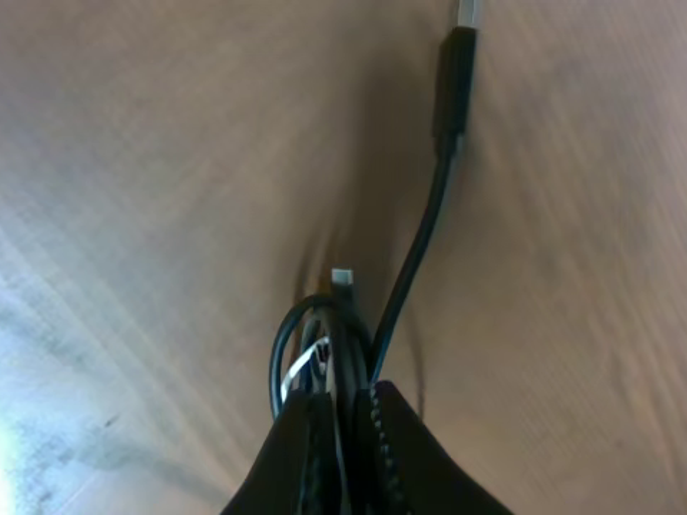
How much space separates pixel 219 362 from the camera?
7.43 inches

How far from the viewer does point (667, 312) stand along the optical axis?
0.263 metres

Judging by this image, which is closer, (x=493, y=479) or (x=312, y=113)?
(x=312, y=113)

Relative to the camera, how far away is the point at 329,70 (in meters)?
0.193

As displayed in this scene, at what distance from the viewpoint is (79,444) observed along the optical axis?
6.87 inches

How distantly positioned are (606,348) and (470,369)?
8.5 centimetres

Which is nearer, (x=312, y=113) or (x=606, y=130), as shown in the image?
(x=312, y=113)

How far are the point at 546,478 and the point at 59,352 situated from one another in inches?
9.47

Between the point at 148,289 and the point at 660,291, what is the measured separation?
10.50 inches

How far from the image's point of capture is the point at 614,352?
0.253 m

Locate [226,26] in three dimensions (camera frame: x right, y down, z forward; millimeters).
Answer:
(-45, -90, 179)

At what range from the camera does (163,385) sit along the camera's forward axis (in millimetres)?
183

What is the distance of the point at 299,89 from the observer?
19.0 centimetres

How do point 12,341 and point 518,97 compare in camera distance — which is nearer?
point 12,341

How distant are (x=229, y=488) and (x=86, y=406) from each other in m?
0.067

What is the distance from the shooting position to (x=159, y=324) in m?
0.180

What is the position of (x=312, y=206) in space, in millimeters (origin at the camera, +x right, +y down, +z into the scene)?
(-13, -21, 195)

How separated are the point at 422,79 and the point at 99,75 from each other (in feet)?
0.429

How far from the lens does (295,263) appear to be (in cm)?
19.5

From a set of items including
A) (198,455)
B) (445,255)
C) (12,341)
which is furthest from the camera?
(445,255)

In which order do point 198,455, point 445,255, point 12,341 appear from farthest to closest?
point 445,255 > point 198,455 > point 12,341

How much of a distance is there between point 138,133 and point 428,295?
0.139m

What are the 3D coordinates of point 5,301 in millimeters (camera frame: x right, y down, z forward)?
(-121, 16, 164)
